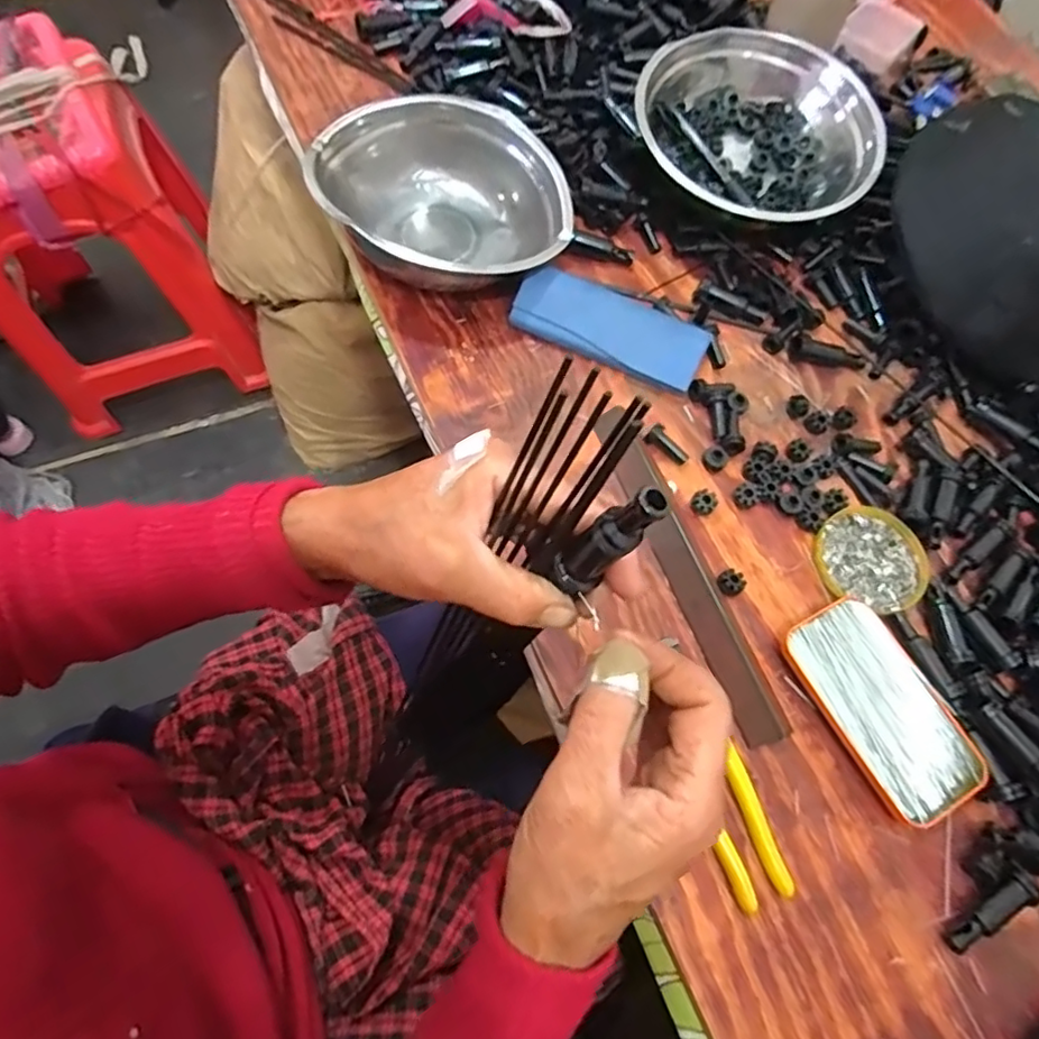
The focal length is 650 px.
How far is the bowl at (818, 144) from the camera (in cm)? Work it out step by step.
Opposite edges: (637, 127), (886, 127)
Physical size ≈ 22.7 cm
Size in the image = 886 - 637 = 249 px
Distance = focal length * physical size / size in the image = 650 * 22.7 / 249 = 59.3 cm
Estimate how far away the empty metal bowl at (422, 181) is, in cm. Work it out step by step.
Opposite edges: (310, 193), (571, 193)
Physical size ≈ 22.4 cm
Size in the image = 571 - 310 = 261 px
Distance = focal length * physical size / size in the image = 650 * 22.4 / 261 = 55.8 cm
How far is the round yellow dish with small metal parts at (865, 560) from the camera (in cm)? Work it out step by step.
Opposite edges: (813, 560), (929, 560)
Physical size ≈ 8.9 cm
Size in the image = 929 - 813 = 116 px
Distance = focal length * physical size / size in the image = 650 * 8.9 / 116 = 49.9 cm
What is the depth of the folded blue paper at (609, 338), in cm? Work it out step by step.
Opposite edges: (517, 289), (700, 363)
Physical size ≈ 16.5 cm
Size in the image = sqrt((700 - 517)^2 + (363 - 289)^2) = 197 px
Distance = focal length * physical size / size in the image = 650 * 16.5 / 197 = 54.4 cm
